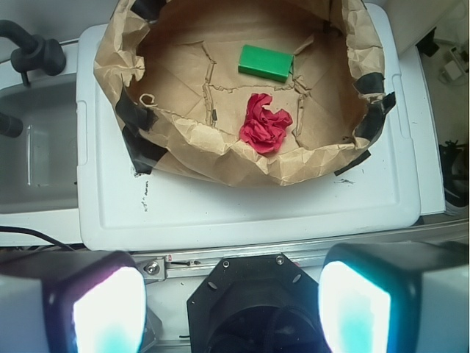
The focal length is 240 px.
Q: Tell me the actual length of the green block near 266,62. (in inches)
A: approx. 2.4 inches
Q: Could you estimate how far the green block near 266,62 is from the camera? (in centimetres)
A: approx. 28.4 centimetres
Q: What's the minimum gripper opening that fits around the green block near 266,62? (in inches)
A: approx. 1.3 inches
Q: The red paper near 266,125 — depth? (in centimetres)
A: approx. 26.8 centimetres
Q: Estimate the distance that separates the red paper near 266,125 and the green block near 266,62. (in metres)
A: approx. 0.081 metres
